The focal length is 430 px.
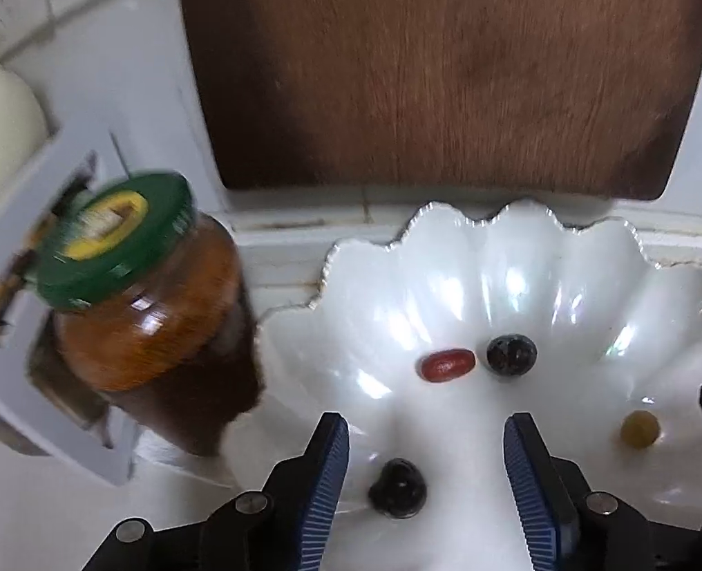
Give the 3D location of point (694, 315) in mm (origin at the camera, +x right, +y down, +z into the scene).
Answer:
(206, 15, 196)

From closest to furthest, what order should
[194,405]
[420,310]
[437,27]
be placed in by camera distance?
[437,27], [194,405], [420,310]

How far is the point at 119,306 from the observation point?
0.151 metres

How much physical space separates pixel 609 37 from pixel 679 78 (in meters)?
0.046

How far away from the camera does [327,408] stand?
0.217 meters

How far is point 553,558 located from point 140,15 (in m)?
0.304

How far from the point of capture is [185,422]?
19.6cm

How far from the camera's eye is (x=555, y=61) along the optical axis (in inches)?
6.56

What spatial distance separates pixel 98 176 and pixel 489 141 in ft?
0.786

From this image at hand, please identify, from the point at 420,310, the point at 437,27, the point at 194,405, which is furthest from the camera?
the point at 420,310

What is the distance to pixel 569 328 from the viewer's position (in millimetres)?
248

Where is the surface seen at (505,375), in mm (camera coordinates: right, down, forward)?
(89, 52, 231)

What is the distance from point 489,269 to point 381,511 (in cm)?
16.1

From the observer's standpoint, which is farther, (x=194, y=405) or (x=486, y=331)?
(x=486, y=331)

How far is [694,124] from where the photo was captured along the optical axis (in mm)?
193

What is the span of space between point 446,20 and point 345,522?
0.786 ft

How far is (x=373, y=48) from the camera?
18.0 centimetres

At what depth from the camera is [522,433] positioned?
0.094m

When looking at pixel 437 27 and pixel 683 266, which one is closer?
pixel 437 27

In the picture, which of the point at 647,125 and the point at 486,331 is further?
the point at 486,331

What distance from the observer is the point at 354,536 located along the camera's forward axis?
17.6 cm

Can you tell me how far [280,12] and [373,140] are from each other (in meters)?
0.085

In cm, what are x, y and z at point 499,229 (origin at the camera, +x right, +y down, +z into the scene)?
(9.3, -3.6, 25.7)
